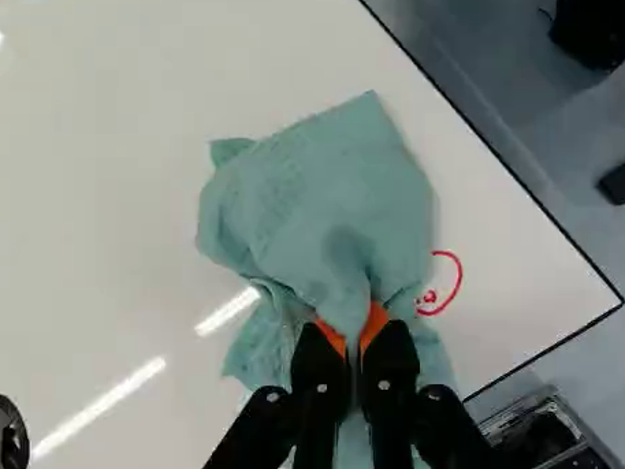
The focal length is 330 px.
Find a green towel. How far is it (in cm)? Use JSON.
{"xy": [315, 211], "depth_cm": 17.3}
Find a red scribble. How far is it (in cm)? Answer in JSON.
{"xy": [449, 255], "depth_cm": 20.4}
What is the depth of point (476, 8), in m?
0.935
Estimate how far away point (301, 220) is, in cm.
17.2
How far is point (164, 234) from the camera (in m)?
0.261
